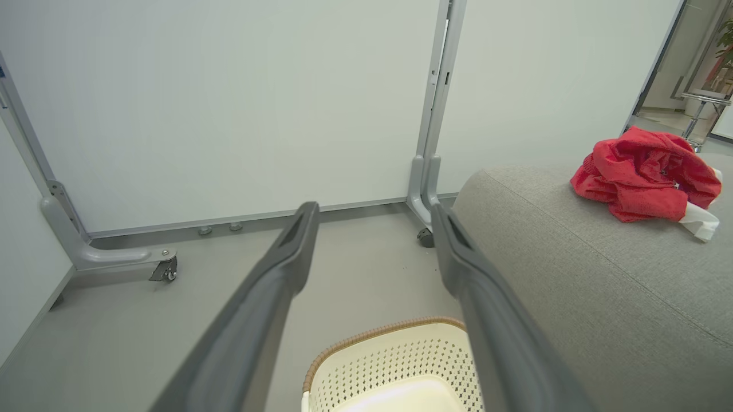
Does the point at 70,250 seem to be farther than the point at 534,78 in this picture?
No

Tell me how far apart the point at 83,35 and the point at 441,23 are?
0.804 m

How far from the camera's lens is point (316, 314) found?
0.648 m

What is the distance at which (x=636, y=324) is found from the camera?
33.5 centimetres

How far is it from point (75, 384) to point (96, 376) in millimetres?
35

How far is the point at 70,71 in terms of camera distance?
0.532 meters

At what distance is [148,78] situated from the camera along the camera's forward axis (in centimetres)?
58.7

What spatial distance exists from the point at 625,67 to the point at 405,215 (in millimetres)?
1022

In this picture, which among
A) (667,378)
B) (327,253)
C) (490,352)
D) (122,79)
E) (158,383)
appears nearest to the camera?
(490,352)

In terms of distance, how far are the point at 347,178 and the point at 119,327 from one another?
653 millimetres

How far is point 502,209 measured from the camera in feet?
1.786

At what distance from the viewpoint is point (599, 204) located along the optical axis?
46.1 centimetres

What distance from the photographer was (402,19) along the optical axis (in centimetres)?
70.3

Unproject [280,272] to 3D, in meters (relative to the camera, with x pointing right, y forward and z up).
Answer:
(-0.023, 0.075, -0.020)

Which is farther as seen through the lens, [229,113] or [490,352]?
[229,113]

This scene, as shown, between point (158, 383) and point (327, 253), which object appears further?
point (327, 253)

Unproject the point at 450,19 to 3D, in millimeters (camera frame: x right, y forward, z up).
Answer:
(225, 745, 484)

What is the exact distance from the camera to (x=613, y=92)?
107.3 centimetres

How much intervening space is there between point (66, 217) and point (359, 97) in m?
0.721

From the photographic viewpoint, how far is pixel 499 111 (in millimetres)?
941

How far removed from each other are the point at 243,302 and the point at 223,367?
0.59 inches

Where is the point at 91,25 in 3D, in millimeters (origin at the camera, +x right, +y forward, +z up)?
(-539, 510, 339)

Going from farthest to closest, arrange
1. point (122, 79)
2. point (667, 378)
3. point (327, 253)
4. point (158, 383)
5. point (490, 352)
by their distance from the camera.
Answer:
point (327, 253) > point (122, 79) > point (158, 383) > point (667, 378) > point (490, 352)
